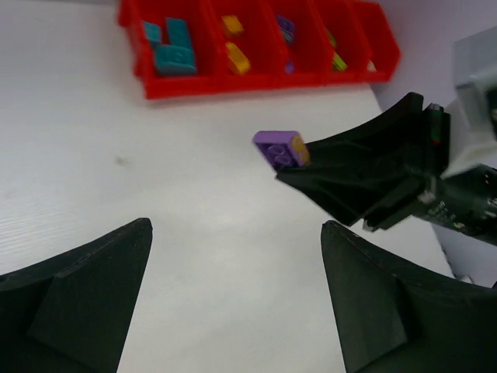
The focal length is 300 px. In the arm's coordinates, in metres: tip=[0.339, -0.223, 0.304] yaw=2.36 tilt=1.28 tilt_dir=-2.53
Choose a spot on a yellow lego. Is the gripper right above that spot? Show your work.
Yellow lego: at (238, 62)
Where the gripper would land: (127, 271)
Offset right in the picture ≈ 0.122 m
Offset up in the picture ≈ 0.341 m
Picture right, in the arm's axes = (cos(yaw), sin(yaw)) = (cos(2.36), sin(2.36)) = (-0.710, 0.704)
Picture up, in the arm's axes = (-sin(yaw), cos(yaw)) = (-0.704, -0.710)
Move = offset right × picture right + offset up × picture up = 0.122 × (-0.710, 0.704) + 0.341 × (-0.704, -0.710) = (-0.327, -0.156) m
New position = tip + move = (0.339, -0.223) + (-0.327, -0.156) = (0.012, -0.379) m
Distance to move = √((-0.327)² + (-0.156)²) = 0.362 m
Lined up (within 0.02 m)? 0.362 ≥ 0.02, so no
